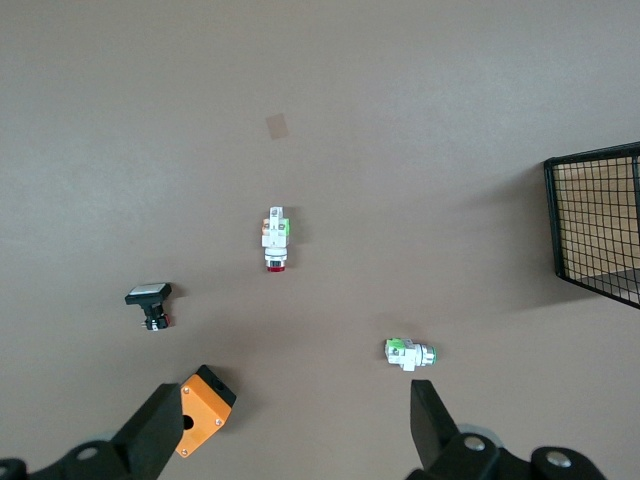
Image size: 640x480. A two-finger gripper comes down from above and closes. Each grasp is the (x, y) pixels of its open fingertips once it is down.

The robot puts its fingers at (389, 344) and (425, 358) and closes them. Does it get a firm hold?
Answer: No

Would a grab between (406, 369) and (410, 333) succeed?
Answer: Yes

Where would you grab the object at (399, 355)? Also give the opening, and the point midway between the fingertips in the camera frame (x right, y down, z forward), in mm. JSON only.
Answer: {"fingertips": [[377, 343], [439, 352]], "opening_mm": 84, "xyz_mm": [116, 140, 525]}

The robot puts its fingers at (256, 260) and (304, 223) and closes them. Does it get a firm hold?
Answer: Yes

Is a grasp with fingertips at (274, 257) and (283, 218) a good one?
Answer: No

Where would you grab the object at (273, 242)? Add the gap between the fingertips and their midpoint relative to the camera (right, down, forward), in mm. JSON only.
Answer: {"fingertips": [[258, 239], [299, 238]], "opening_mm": 53, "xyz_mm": [-58, -8, 509]}

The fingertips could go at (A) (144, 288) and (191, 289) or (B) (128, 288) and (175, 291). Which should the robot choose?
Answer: B

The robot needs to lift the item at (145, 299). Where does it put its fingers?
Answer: [[128, 305], [177, 305]]

